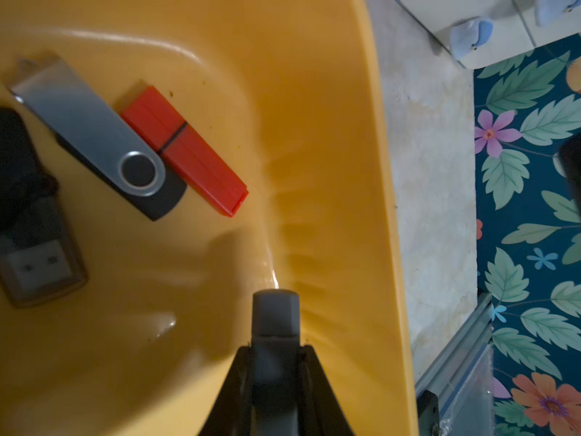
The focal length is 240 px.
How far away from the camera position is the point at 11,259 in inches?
2.74

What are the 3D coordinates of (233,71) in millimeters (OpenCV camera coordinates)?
(-25, -59, 104)

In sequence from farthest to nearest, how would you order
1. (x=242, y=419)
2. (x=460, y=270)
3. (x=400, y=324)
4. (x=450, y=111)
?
1. (x=460, y=270)
2. (x=450, y=111)
3. (x=400, y=324)
4. (x=242, y=419)

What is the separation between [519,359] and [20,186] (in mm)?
590

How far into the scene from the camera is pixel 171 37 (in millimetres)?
95

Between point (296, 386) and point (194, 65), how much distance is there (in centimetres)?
12.1

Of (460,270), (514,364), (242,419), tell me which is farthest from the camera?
(514,364)

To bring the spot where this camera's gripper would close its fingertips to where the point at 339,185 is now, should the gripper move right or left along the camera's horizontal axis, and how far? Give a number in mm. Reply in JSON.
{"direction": "right", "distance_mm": 21}

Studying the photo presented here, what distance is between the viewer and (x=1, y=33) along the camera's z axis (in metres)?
0.068

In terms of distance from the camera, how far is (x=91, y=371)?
0.085 m

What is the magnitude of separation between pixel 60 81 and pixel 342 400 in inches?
6.66

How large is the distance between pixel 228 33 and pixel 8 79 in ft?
0.229

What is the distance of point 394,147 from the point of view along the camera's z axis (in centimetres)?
21.4

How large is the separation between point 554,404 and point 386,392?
19.09 inches

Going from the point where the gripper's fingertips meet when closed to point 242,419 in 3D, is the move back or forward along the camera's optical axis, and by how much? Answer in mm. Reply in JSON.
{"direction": "back", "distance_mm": 32}

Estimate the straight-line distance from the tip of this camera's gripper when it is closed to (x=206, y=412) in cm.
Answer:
5.1

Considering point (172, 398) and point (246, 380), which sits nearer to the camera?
point (246, 380)

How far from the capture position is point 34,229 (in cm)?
7.2

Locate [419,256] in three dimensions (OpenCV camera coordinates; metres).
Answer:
(0.126, 0.036, 0.246)

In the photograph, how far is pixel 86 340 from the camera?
84 mm

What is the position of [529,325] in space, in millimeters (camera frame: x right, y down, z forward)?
(357, 150, 380)

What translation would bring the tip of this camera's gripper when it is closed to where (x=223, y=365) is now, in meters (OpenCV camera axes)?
(-0.028, 0.016, 0.021)

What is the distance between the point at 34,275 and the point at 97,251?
0.017 meters

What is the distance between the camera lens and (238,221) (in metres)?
0.117

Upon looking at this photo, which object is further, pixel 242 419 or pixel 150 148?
pixel 150 148

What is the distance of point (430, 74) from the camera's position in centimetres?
24.7

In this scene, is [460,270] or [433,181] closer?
[433,181]
